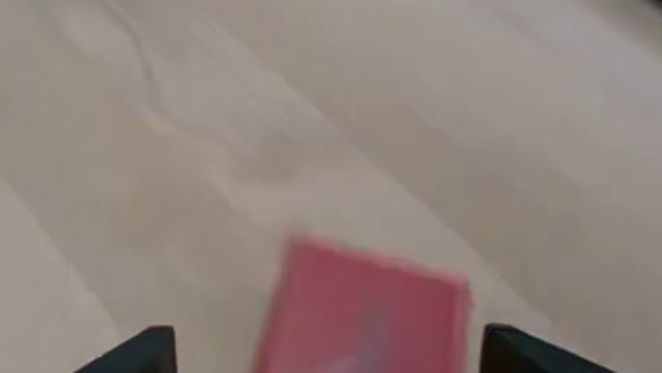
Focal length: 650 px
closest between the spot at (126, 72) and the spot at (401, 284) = spot at (401, 284)
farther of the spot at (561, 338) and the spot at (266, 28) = spot at (266, 28)
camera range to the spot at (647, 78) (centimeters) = 25
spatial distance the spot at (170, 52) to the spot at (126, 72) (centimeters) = 2
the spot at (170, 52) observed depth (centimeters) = 22
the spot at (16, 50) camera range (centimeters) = 21
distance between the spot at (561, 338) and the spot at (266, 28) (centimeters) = 14
